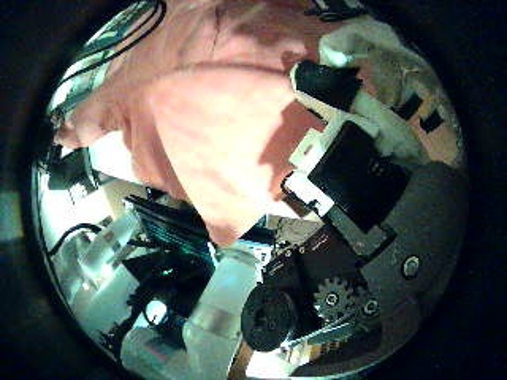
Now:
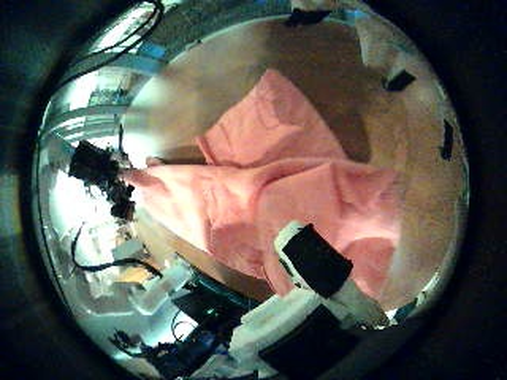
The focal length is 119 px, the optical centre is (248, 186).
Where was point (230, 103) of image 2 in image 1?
out of view
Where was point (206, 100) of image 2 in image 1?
out of view
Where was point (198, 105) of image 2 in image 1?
out of view
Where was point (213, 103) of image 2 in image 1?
out of view
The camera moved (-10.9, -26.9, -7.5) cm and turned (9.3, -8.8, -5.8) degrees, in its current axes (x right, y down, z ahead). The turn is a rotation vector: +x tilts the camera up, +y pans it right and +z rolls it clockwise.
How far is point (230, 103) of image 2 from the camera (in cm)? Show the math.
Same point in image 1: out of view, so can't triangulate
Depth: about 15.6 cm
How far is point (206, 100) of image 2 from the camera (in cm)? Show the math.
Same point in image 1: out of view, so can't triangulate
Depth: about 17.2 cm
